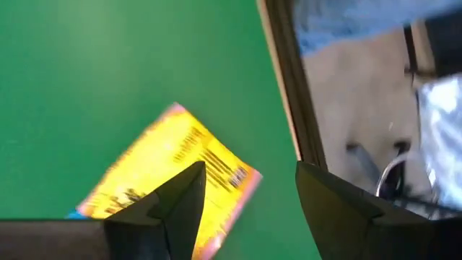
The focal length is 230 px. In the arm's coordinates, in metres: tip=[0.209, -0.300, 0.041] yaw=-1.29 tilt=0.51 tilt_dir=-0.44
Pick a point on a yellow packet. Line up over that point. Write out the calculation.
Yellow packet: pixel (160, 159)
Going straight down, the gripper lands at: (223, 163)
Offset right in the image ≈ -0.039 m
Offset up in the image ≈ 0.004 m
Image right, in the arm's axes = (cos(yaw), sin(yaw)) = (cos(-1.29), sin(-1.29)) = (0.277, -0.961)
Image up, in the arm's axes = (-sin(yaw), cos(yaw)) = (0.961, 0.277)
Move = offset right * image right + offset up * image up = -0.039 * (0.277, -0.961) + 0.004 * (0.961, 0.277) = (-0.007, 0.039) m
New position = tip + move = (0.209, -0.300) + (-0.007, 0.039) = (0.202, -0.261) m
Distance to move = sqrt((-0.007)^2 + 0.039^2) = 0.040 m
Lined up already (within 0.02 m)? 0.040 >= 0.02, so no
